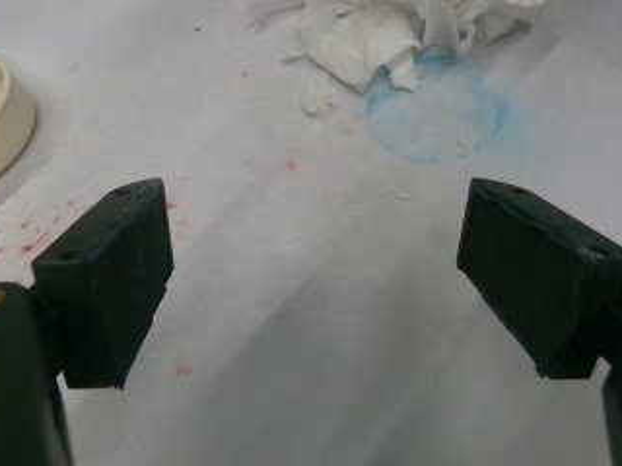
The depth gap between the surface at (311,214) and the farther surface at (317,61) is 3 cm.
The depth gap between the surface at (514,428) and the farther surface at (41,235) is 5 cm.
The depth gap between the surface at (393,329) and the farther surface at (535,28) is 4 cm.
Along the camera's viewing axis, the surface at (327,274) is 13 cm out.
